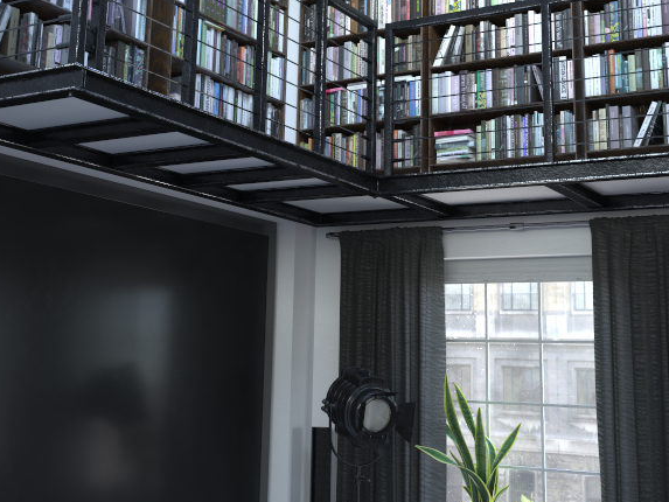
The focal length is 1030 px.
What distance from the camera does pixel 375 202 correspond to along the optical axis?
19.9 ft

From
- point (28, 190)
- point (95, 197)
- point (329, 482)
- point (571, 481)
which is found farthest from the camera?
point (329, 482)

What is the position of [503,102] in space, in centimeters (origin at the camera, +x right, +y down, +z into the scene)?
(95, -83, 577)

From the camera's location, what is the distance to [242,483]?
19.7 feet

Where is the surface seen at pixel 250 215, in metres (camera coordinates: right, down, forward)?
(-0.50, -0.21, 6.14)

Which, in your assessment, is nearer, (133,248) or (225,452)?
(133,248)

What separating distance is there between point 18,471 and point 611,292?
307 cm

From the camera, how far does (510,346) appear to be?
6.04m

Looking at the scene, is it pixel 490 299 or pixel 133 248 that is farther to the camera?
pixel 490 299

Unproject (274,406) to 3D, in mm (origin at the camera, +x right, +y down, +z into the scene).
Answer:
(-359, 922, 6314)

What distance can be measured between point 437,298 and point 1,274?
2565mm

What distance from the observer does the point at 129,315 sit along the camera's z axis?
205 inches

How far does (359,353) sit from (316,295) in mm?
527

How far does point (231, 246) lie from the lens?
5.99 metres

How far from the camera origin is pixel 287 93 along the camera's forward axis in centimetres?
636

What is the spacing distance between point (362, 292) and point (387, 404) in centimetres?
100

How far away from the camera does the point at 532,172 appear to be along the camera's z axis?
16.2 ft

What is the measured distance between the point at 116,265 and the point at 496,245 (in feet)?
7.17

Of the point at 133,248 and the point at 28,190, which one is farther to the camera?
the point at 133,248

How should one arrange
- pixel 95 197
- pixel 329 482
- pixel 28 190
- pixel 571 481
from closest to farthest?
pixel 28 190, pixel 95 197, pixel 571 481, pixel 329 482

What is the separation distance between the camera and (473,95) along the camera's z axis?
5.87m

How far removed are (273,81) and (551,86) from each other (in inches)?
62.5

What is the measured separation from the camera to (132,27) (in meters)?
4.69
